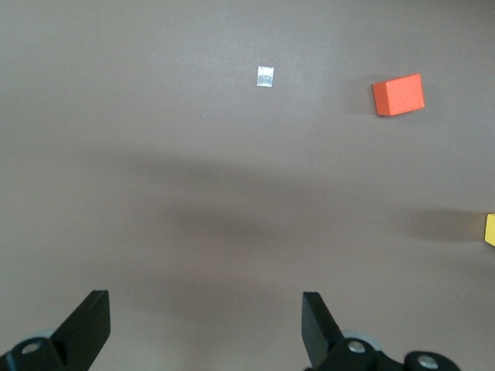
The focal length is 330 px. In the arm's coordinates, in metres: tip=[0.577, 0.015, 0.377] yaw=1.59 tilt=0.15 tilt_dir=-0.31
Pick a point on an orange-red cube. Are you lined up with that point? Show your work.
Orange-red cube: at (398, 95)
Spot straight below the gripper: (231, 160)
Error right in the picture ≈ 0.240 m
Error up in the picture ≈ 0.098 m
Picture right, in the arm's axes = (cos(yaw), sin(yaw)) = (cos(1.59), sin(1.59)) = (-0.019, 1.000)
Picture up, in the arm's axes = (-sin(yaw), cos(yaw)) = (-1.000, -0.019)
Move = error right * picture right + error up * picture up = 0.240 * (-0.019, 1.000) + 0.098 * (-1.000, -0.019) = (-0.103, 0.238) m
Target = tip + move = (0.577, 0.015) + (-0.103, 0.238) = (0.474, 0.253) m
Length of the move = sqrt((-0.103)^2 + 0.238^2) = 0.259 m
Lined up (within 0.02 m)? 0.259 >= 0.02, so no
